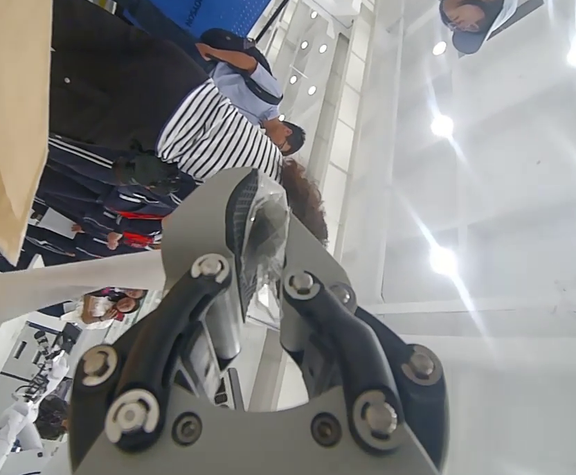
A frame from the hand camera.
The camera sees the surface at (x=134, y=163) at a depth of 827 millimeters.
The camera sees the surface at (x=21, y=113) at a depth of 170 millimeters.
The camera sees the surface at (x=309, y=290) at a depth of 91 millimeters.
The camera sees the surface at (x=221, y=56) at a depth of 1566 millimeters.
